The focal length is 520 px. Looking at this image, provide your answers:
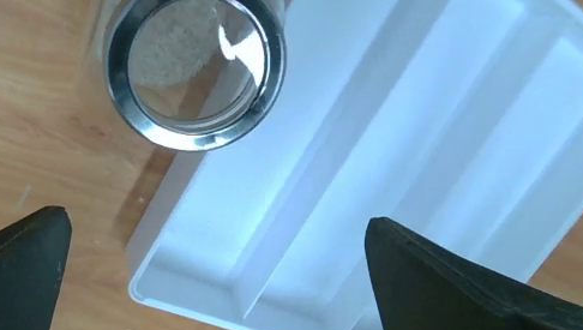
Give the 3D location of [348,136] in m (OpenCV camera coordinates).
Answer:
(0.033, -0.018, 0.325)

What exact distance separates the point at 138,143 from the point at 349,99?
134 millimetres

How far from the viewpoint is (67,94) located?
10.73 inches

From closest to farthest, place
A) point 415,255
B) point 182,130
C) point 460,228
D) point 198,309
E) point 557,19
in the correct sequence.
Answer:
point 415,255 < point 182,130 < point 198,309 < point 557,19 < point 460,228

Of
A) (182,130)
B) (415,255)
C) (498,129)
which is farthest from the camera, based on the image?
(498,129)

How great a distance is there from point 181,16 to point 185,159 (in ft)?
0.26

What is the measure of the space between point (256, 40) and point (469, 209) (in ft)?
0.89

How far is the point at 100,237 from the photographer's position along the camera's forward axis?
0.31 m

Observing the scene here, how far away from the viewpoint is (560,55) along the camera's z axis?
373 millimetres

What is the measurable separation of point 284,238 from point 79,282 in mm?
137

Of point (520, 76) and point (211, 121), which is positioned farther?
point (520, 76)

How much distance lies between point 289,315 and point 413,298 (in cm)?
27.6

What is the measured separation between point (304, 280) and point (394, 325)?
257 millimetres

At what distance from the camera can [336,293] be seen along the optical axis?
399 mm

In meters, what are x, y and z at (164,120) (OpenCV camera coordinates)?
(-0.048, -0.017, 0.192)

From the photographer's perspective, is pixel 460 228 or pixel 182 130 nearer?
pixel 182 130

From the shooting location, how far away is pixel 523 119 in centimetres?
38.8

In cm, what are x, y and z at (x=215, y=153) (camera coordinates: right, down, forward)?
(-4.8, -0.7, 31.6)

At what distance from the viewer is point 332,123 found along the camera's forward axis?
1.107 ft

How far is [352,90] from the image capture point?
1.089ft

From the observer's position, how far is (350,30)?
315 millimetres

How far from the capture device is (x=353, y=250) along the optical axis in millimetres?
386
